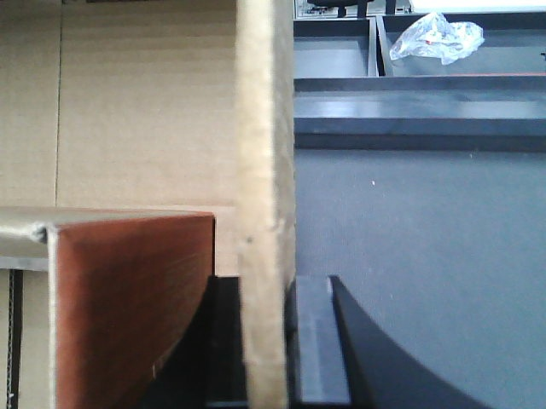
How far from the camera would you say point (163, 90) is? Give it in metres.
0.281 m.

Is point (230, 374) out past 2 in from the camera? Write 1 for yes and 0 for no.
1

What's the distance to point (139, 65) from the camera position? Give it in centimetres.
28.3 cm.

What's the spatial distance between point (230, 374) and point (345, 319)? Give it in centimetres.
2.5 cm.

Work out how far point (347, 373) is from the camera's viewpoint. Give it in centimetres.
7.6 cm.

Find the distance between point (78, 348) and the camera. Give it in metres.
0.112 m.

